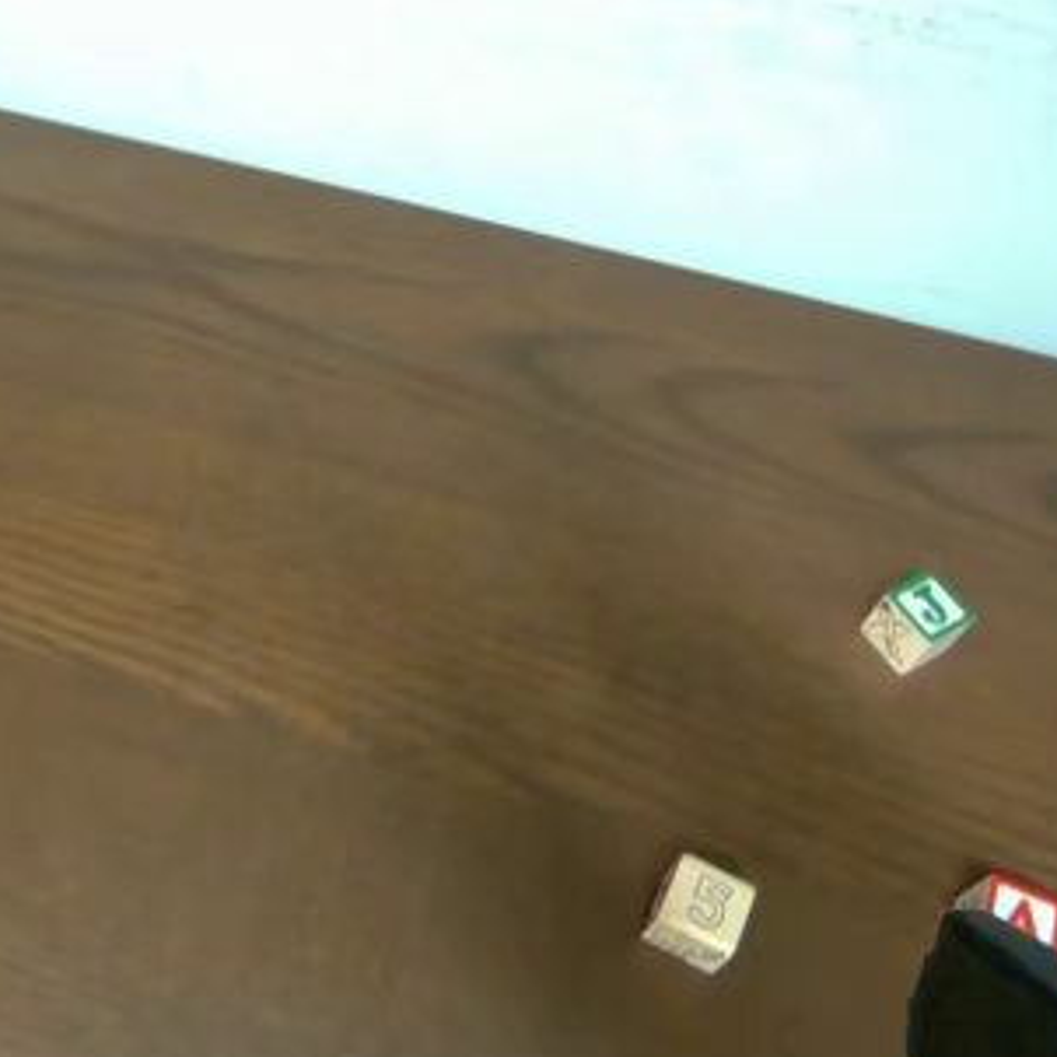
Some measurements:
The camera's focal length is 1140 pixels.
From the viewpoint of this photo, the block at pixel (x=705, y=897) is 42.8 cm away.
Edge to edge, the block at pixel (x=705, y=897) spans 3.3 cm.
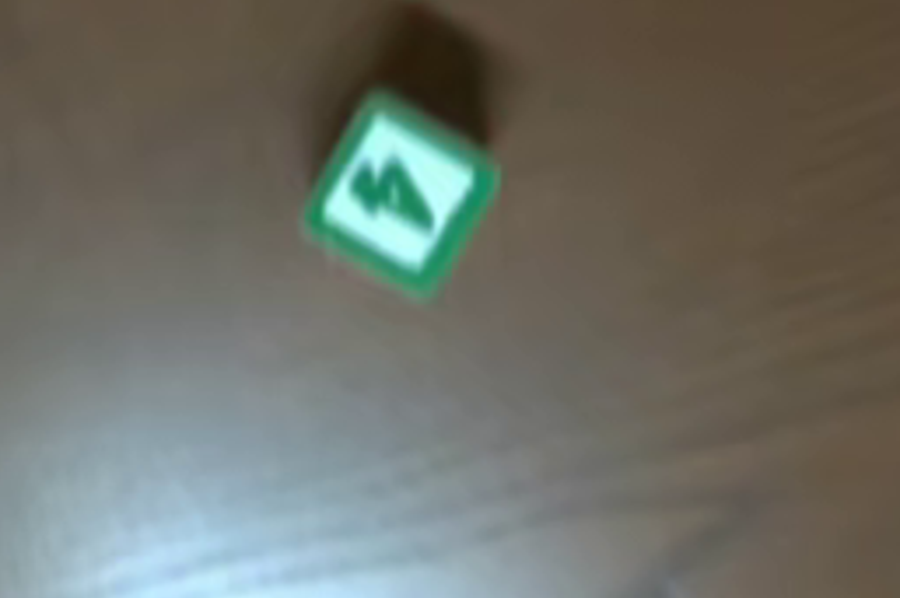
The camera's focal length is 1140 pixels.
From the viewpoint of this photo, the green-edged block is 22.0 cm away.
Edge to edge, the green-edged block spans 3.0 cm.
